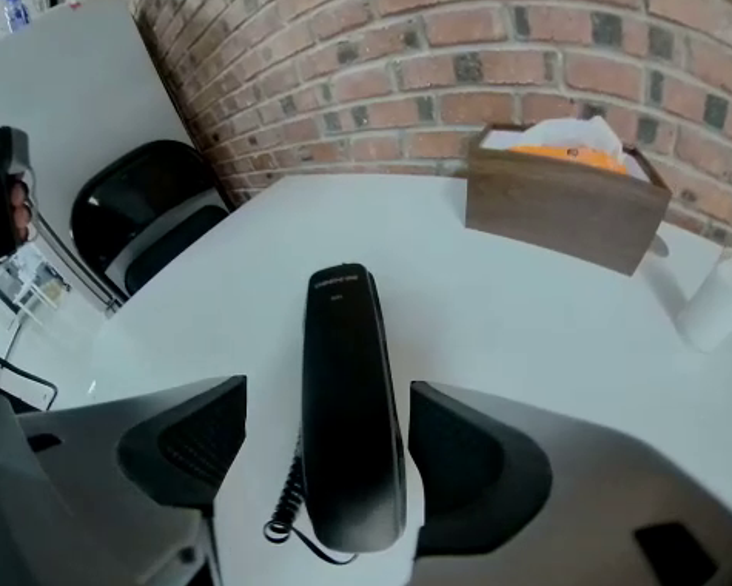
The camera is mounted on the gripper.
Q1. How far is the point at column 299, row 233 to the point at column 210, row 216?
(A) 35.6 inches
(B) 19.2 inches
(C) 10.4 inches
A1. (B) 19.2 inches

Q2. How far is the point at column 144, row 175 to the point at column 312, row 57?
(A) 39.0 inches
(B) 76.4 inches
(C) 10.2 inches
(D) 19.9 inches
A2. (D) 19.9 inches

Q3. How far is the point at column 475, row 381 to the point at column 151, row 141?
(A) 34.1 inches
(B) 7.3 inches
(C) 73.4 inches
(D) 15.8 inches
A3. (A) 34.1 inches

